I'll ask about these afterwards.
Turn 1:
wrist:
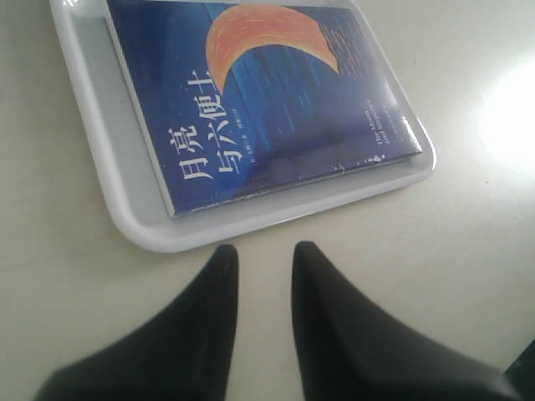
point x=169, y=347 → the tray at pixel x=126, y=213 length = 16 centimeters
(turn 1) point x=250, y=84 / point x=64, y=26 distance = 12 centimeters
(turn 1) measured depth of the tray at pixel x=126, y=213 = 21 centimeters
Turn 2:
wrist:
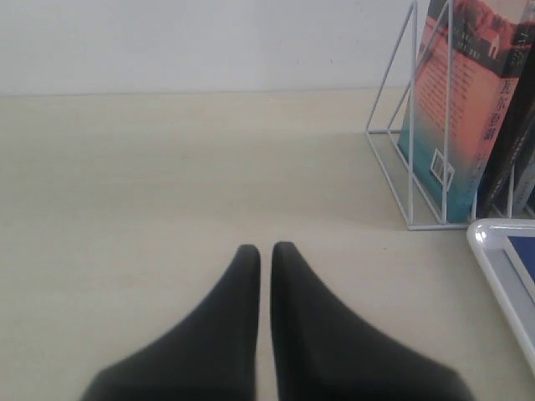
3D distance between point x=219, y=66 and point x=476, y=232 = 44 centimeters
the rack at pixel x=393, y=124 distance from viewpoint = 57 centimeters
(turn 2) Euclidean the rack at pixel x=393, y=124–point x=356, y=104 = 8 centimeters
